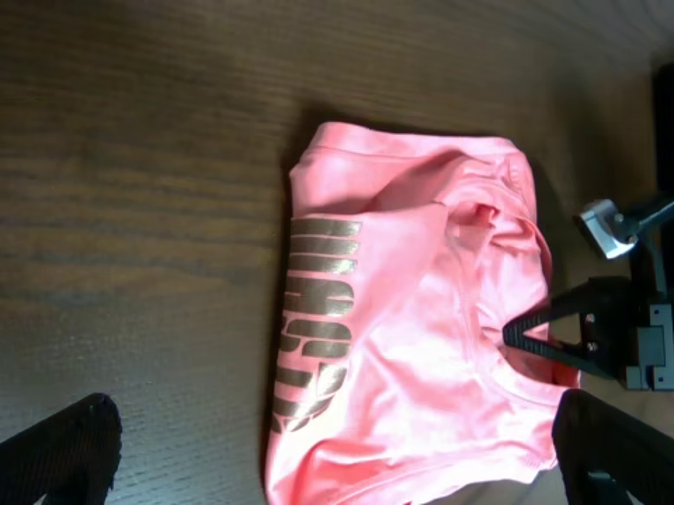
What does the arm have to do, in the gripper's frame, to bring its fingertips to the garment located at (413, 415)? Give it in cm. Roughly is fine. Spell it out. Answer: six centimetres right / fifteen centimetres down / fifteen centimetres forward
